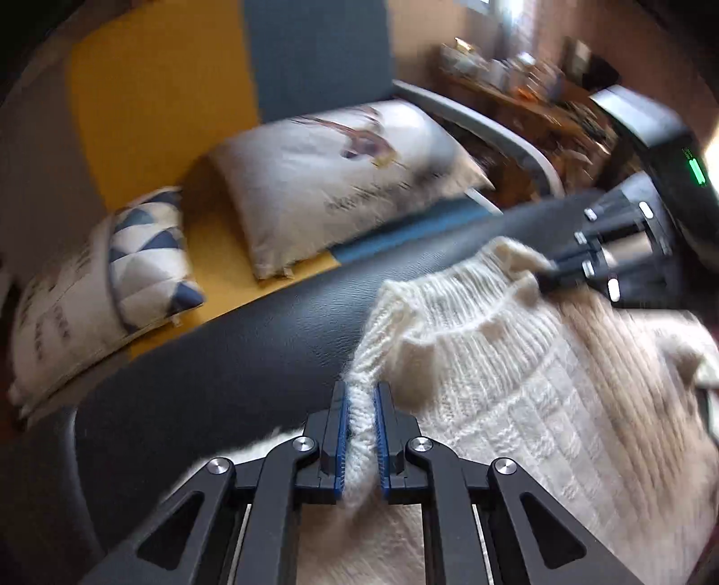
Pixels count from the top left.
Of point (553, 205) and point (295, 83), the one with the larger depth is point (295, 83).
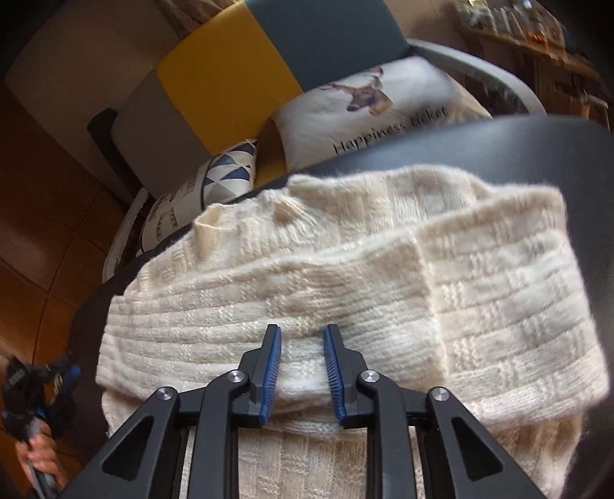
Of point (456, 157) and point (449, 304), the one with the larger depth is point (456, 157).
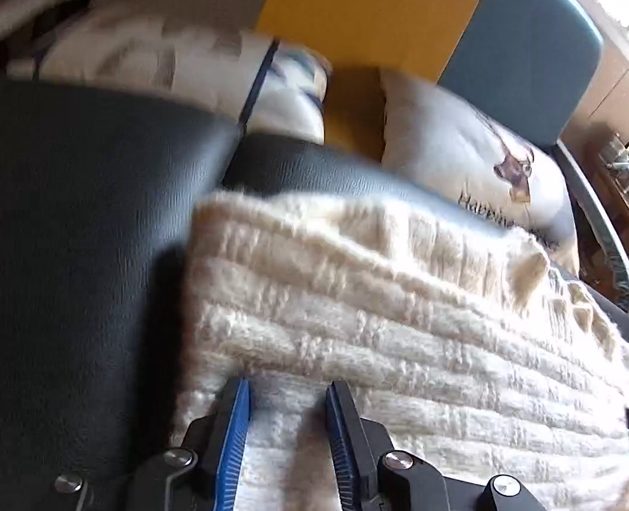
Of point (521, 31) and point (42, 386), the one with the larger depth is point (521, 31).
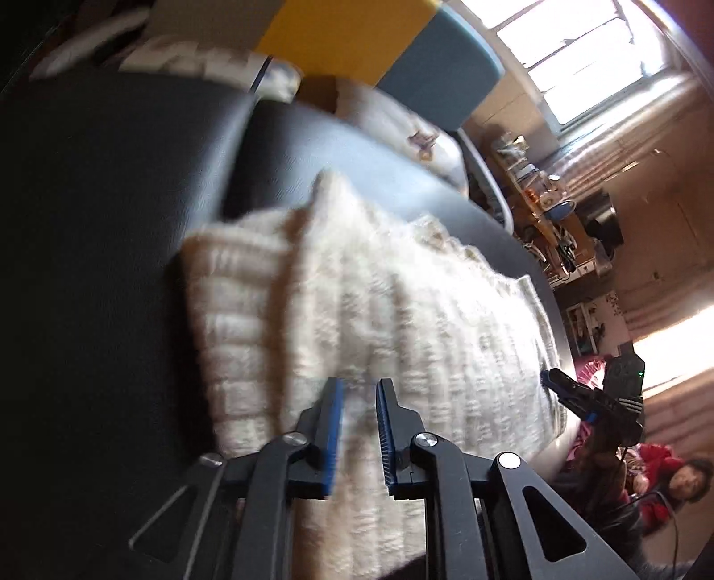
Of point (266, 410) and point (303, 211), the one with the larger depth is point (303, 211).
